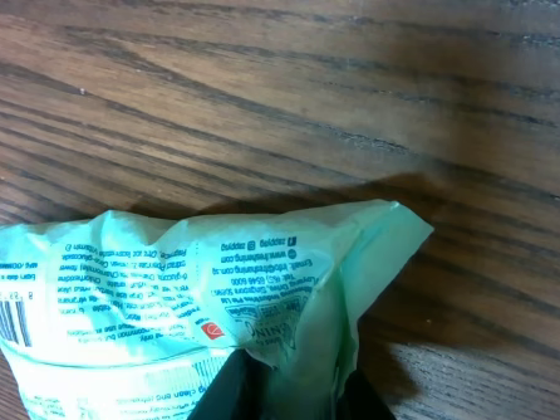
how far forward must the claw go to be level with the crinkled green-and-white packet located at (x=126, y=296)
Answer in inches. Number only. 0.4
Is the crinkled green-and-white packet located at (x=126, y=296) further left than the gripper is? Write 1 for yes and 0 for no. 1
